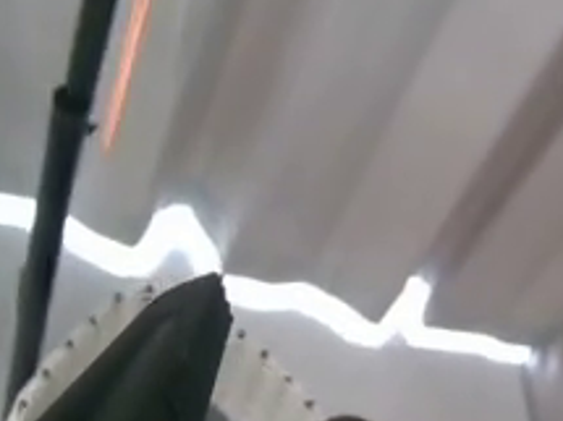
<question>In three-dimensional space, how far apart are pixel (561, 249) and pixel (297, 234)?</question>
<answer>0.49 meters.</answer>
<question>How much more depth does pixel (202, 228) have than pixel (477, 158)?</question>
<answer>0.21 meters.</answer>
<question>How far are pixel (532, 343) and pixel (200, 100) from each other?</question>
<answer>0.81 meters.</answer>
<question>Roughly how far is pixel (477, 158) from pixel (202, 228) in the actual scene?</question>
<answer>0.52 meters.</answer>
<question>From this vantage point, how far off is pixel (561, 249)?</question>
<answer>1.53 meters.</answer>
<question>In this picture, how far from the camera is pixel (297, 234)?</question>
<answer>1.61 meters.</answer>
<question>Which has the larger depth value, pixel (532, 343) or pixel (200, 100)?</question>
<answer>Pixel (532, 343).</answer>
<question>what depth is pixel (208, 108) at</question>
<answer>1.42 meters.</answer>
